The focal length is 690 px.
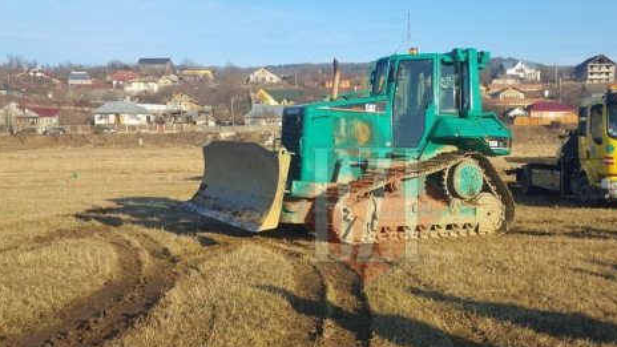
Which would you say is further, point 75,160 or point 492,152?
point 75,160

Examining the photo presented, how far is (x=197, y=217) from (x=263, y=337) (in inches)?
347

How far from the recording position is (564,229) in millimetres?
11630

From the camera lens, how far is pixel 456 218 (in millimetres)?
10954

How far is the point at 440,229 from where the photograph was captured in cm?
1092

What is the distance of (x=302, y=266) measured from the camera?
369 inches

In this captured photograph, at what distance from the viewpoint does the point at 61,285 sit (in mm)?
8774

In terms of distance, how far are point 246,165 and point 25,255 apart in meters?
3.69

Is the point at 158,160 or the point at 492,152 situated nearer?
the point at 492,152

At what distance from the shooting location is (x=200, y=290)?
798cm

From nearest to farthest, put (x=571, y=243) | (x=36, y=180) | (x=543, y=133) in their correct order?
(x=571, y=243), (x=36, y=180), (x=543, y=133)

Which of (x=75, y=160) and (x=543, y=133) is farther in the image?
(x=543, y=133)

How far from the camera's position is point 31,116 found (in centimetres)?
7842

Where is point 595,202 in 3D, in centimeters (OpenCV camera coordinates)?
(637, 64, 1494)

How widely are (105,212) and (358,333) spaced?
37.6ft

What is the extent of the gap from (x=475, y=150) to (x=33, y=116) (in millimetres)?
75144

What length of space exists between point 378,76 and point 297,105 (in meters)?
1.47

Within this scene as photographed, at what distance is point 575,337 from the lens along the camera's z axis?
577 cm

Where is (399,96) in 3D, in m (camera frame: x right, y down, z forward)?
(1.47, -1.24, 11.15)

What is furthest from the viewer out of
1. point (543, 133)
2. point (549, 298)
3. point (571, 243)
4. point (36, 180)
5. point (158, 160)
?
point (543, 133)

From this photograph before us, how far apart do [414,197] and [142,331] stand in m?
5.31

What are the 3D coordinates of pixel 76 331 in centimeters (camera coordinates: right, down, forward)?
(-224, 154, 687)

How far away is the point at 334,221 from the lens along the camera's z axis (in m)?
9.95
